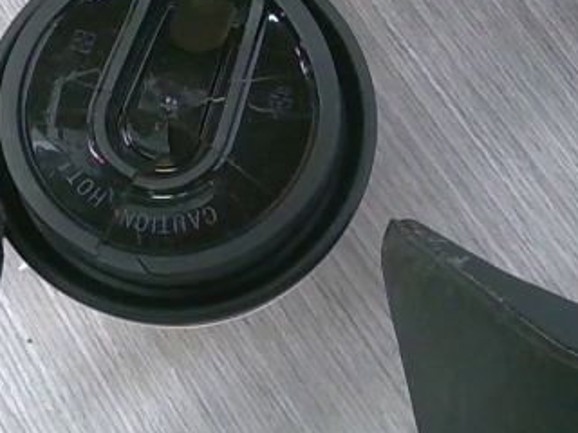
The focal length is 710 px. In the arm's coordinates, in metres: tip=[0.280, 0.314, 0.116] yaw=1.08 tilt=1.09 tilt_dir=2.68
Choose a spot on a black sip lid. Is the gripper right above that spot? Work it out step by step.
Black sip lid: at (176, 107)
Going straight down, the gripper lands at: (187, 236)
Error right in the image ≈ -0.002 m
Error up in the image ≈ 0.026 m
Image right, in the arm's axes = (cos(yaw), sin(yaw)) = (cos(1.08), sin(1.08)) = (0.471, 0.882)
Image up, in the arm's axes = (-sin(yaw), cos(yaw)) = (-0.882, 0.471)
Move = error right × image right + error up × image up = -0.002 × (0.471, 0.882) + 0.026 × (-0.882, 0.471) = (-0.024, 0.010) m
Target = tip + move = (0.280, 0.314) + (-0.024, 0.010) = (0.256, 0.324) m
Distance to move = √((-0.024)² + 0.010²) = 0.026 m
Lined up (within 0.02 m)? 0.026 ≥ 0.02, so no
